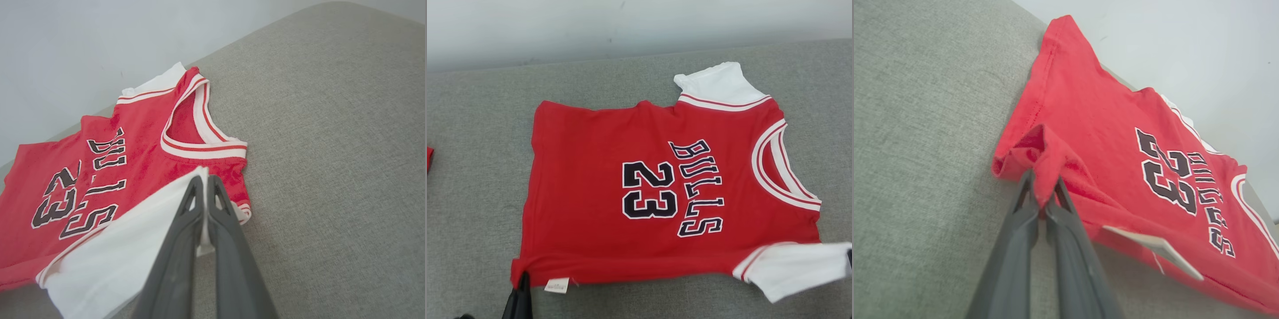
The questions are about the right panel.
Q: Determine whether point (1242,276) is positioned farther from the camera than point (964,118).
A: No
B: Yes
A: B
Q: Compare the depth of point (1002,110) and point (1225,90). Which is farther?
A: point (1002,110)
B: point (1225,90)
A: B
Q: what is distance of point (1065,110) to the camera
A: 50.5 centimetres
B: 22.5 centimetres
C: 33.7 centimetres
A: B
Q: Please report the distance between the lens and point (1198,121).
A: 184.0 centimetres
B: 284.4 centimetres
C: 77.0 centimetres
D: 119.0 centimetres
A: C
